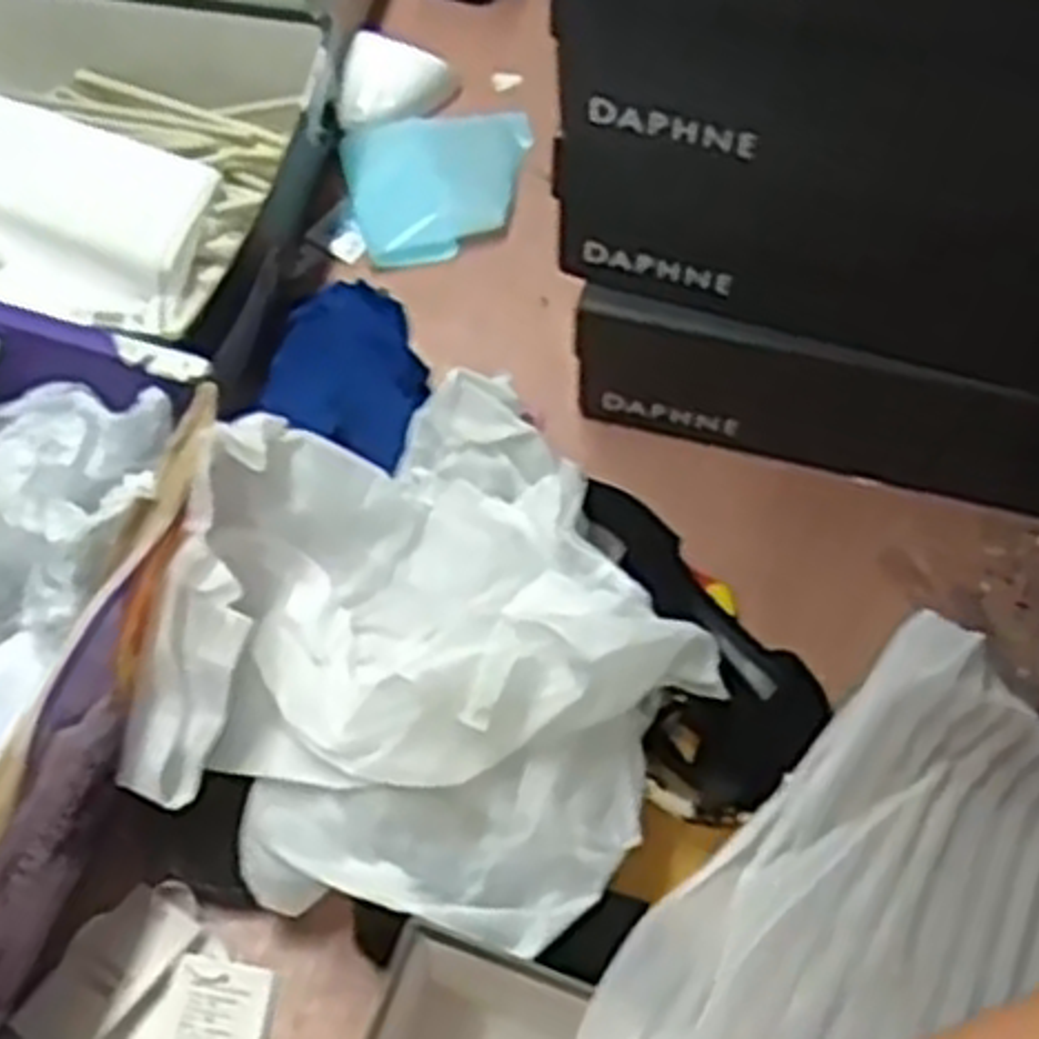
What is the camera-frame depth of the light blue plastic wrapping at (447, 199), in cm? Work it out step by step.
Edges: (339, 148), (531, 148)
Physical size parallel to the image plane ≈ 11.7 cm
Size in pixels = 531 - 339 = 192 px
Focal length ≈ 1440 px
Distance from the camera = focal length × physical size / size in pixels = 1440 × 11.7 / 192 = 87.8 cm
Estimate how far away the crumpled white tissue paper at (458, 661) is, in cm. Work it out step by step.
Edges: (135, 691), (723, 691)
Physical size parallel to the image plane ≈ 24.9 cm
Size in pixels = 723 - 135 = 588 px
Distance from the camera = focal length × physical size / size in pixels = 1440 × 24.9 / 588 = 61.0 cm
